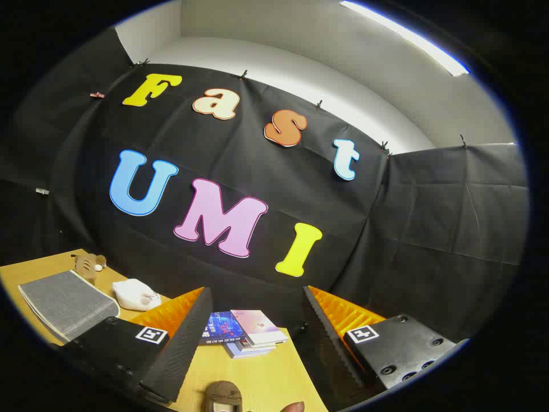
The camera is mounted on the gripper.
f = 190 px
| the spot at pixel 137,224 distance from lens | 0.68 meters |
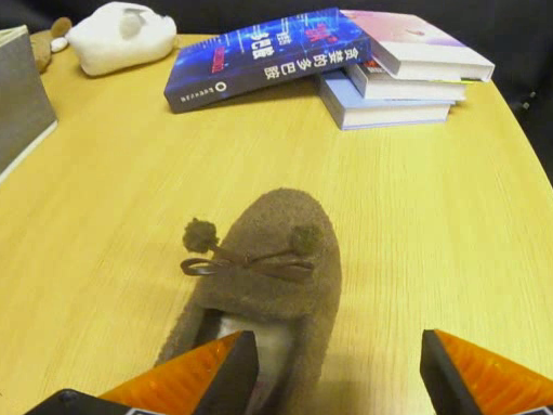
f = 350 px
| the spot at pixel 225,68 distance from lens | 0.42 meters |
